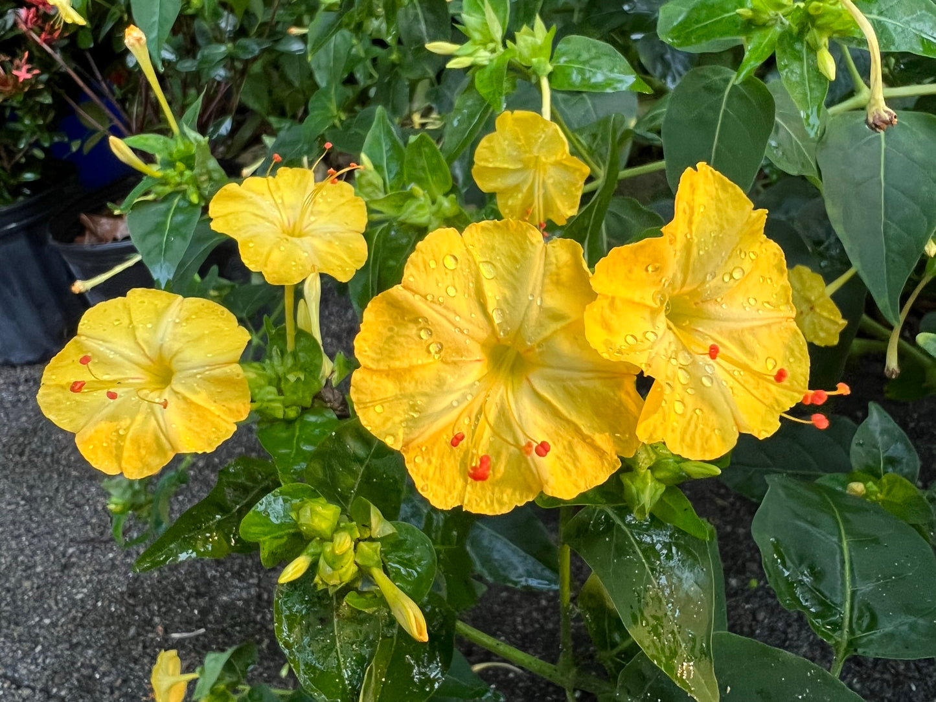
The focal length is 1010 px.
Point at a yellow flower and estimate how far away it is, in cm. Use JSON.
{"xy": [703, 320], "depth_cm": 12.9}
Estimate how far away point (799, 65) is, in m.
0.134
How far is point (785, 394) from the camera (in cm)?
12.6
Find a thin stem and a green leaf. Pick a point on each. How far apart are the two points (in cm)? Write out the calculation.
Thin stem: pixel (896, 331), depth: about 15.5 cm
Green leaf: pixel (602, 197), depth: about 12.8 cm
Offset across the image: about 5.2 cm
Depth offset = 15.5 - 12.8 = 2.7 cm
Distance = sqrt(offset across the image^2 + depth offset^2) = sqrt(5.2^2 + 2.7^2) = 5.9 cm
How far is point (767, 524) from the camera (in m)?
0.157
